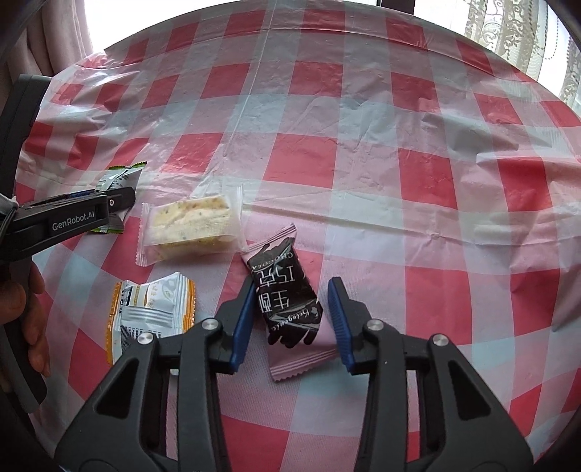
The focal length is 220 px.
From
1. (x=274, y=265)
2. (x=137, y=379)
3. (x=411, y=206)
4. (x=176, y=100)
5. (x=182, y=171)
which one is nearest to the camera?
(x=137, y=379)

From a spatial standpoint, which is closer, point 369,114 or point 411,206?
point 411,206

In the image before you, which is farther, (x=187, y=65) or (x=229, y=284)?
(x=187, y=65)

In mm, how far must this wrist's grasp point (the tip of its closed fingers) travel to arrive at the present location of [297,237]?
34

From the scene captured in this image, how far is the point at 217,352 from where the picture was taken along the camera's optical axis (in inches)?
2.60

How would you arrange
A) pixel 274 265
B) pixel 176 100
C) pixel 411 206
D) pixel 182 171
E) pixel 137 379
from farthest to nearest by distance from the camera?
pixel 176 100 → pixel 182 171 → pixel 411 206 → pixel 274 265 → pixel 137 379

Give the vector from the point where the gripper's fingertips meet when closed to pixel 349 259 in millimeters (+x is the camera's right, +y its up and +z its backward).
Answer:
(34, 15, -8)

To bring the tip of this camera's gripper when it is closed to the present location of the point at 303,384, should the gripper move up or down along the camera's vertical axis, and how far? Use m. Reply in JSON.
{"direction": "down", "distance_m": 0.046}

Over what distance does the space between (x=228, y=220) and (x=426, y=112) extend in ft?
0.718

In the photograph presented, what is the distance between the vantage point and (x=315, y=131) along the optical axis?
192 mm

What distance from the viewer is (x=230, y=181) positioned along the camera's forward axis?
0.576 ft

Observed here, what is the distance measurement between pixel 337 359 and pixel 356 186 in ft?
0.405

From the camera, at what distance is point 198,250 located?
13.3cm

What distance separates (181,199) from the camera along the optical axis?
168 mm

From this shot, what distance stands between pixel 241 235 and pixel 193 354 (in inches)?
3.47

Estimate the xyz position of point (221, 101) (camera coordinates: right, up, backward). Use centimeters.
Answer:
(-8.3, 14.1, -21.7)

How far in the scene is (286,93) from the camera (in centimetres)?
20.7

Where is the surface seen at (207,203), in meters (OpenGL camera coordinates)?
(-0.059, 0.015, -0.143)

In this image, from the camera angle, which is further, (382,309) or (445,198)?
(445,198)

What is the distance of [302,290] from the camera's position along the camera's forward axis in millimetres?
107

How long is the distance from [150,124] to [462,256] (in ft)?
1.204

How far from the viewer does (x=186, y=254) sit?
0.442 feet

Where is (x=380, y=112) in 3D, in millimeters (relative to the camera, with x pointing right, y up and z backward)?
(86, 114, -191)

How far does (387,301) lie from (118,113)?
0.413m

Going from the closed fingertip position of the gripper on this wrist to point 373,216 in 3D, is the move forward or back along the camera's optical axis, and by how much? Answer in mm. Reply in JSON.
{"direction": "forward", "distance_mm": 24}

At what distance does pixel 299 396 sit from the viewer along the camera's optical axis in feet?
0.297

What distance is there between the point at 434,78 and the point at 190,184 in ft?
0.964
